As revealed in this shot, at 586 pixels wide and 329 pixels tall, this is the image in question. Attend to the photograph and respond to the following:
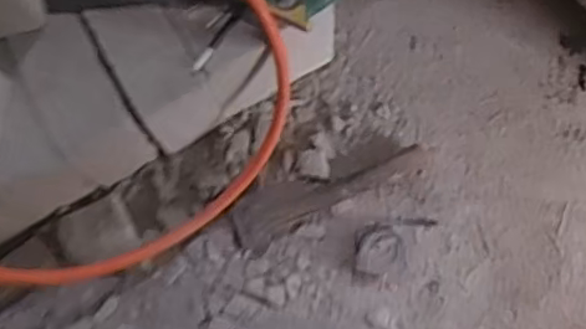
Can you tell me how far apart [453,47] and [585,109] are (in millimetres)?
226

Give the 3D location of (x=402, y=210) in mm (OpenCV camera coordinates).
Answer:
(164, 69, 1089)

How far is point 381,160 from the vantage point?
3.613ft

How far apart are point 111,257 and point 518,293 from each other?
59.9 centimetres

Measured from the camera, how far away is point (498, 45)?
3.777 feet

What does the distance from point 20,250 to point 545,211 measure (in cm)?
77.5

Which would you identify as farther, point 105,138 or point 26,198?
point 26,198

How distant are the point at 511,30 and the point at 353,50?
0.26 m

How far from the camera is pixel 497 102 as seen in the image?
1136 millimetres

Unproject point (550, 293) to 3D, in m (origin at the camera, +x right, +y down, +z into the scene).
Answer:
(0.378, 0.189, 1.071)

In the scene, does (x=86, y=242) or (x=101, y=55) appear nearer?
(x=101, y=55)

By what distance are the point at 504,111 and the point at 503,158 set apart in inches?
3.02

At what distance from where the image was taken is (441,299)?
1.07 meters

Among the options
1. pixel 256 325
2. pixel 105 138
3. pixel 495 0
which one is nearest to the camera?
pixel 105 138

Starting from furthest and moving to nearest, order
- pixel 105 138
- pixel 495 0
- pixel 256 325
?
pixel 495 0
pixel 256 325
pixel 105 138

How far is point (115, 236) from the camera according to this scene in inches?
42.40

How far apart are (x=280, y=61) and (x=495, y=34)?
389 mm

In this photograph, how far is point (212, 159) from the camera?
1.09m

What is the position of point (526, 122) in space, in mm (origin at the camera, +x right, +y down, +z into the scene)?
(366, -67, 1131)

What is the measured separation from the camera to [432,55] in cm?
115.1

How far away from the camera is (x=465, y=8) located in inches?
45.76

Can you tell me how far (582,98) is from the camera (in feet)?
3.71

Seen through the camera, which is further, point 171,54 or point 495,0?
point 495,0
